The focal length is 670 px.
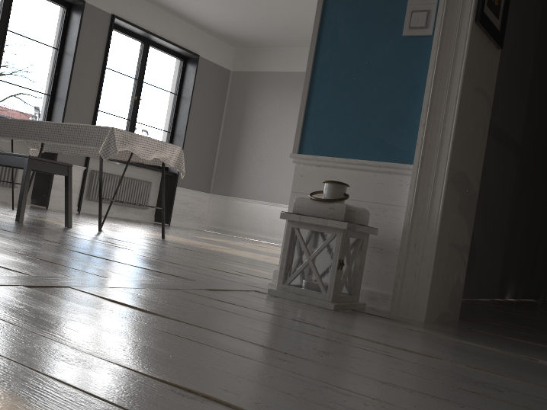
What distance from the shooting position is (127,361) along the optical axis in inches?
44.3

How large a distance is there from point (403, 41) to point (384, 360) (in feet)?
5.28

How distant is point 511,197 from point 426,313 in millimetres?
2872

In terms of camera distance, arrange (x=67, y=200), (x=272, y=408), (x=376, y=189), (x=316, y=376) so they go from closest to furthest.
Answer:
(x=272, y=408), (x=316, y=376), (x=376, y=189), (x=67, y=200)

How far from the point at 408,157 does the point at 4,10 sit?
6.35 metres

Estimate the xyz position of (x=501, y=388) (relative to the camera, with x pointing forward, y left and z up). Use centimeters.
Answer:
(152, -50, -40)

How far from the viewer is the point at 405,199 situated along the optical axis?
2723 millimetres

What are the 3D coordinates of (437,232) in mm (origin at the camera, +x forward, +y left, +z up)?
(2614, -621, -105)

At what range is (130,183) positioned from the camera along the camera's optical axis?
9.55 m

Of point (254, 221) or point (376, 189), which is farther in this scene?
point (254, 221)

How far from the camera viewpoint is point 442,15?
2679 millimetres

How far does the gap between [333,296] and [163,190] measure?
10.8 ft

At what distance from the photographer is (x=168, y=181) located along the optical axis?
399 inches

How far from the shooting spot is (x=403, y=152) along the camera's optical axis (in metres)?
2.75

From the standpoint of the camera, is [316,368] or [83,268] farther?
[83,268]

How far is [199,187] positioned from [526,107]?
622 centimetres

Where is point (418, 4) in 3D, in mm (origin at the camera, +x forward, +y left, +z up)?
(2780, -589, 817)

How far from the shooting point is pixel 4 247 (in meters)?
2.62

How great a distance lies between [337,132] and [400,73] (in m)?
0.36

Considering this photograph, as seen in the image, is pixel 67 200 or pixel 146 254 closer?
pixel 146 254

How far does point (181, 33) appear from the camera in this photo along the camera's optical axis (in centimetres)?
980

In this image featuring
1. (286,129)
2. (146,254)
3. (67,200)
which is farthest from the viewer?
(286,129)

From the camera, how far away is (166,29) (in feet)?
31.2
